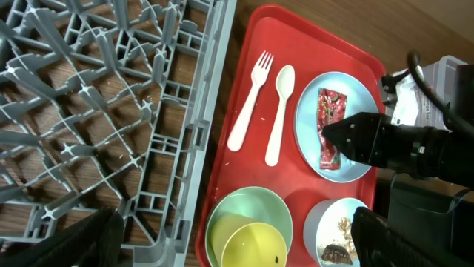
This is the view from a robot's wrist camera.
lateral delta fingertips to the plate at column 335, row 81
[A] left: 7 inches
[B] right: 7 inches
[B]
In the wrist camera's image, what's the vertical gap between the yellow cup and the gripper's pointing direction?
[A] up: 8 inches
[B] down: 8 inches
[B]
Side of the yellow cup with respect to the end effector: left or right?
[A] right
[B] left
[A]
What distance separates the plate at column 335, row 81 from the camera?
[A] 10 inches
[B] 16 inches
[B]
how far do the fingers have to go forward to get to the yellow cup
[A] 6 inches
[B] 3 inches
[A]
